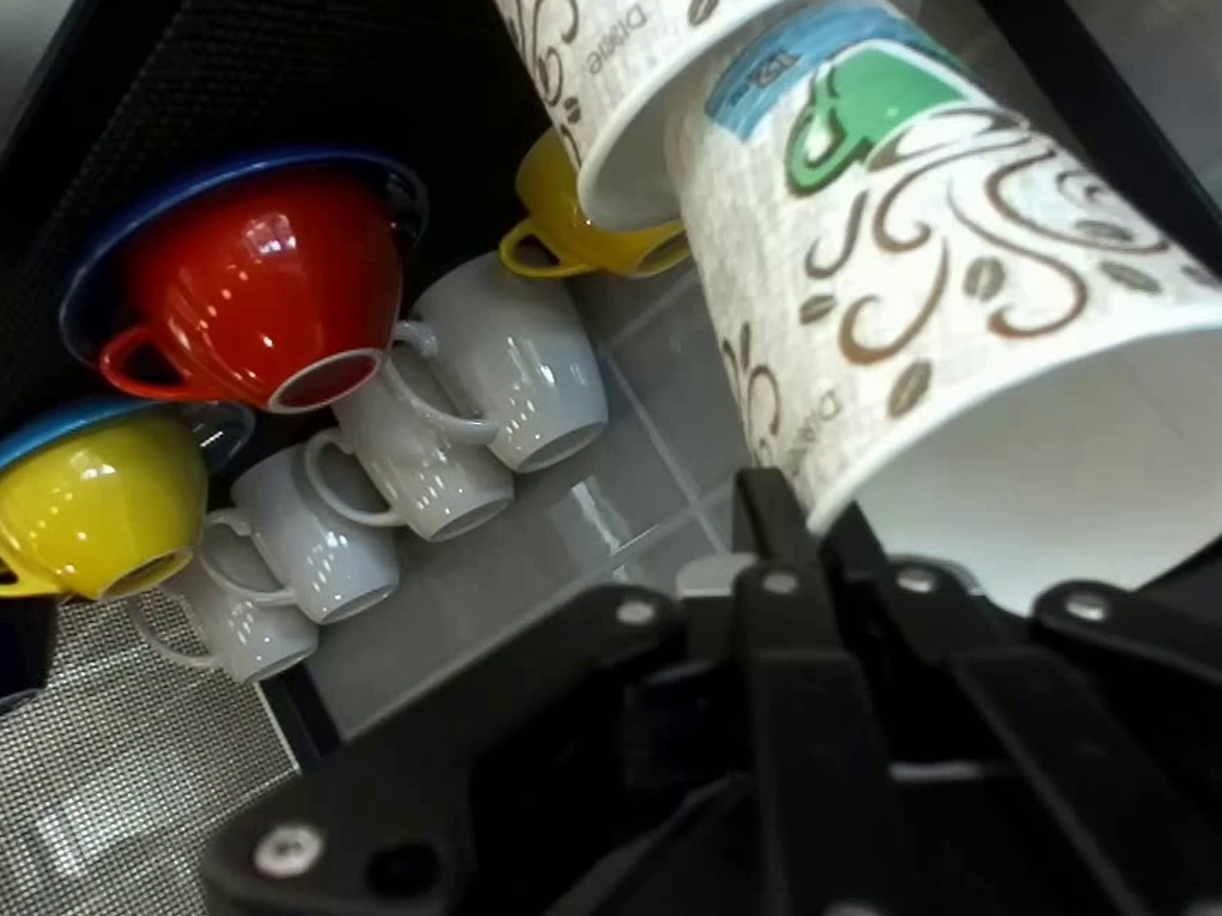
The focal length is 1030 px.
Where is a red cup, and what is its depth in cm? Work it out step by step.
Position in the image: (260, 269)
Edge pixels: (122, 269), (399, 301)
Apparent size = sqrt((399 - 122)^2 + (301 - 269)^2) = 279 px
True size: about 9.1 cm
Depth = focal length * true size / apparent size = 1030 * 9.1 / 279 = 33.6 cm
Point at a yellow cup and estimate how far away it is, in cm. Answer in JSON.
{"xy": [97, 502], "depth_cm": 43.4}
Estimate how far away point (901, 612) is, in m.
0.120
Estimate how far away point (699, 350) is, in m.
0.565
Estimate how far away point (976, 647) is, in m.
0.107
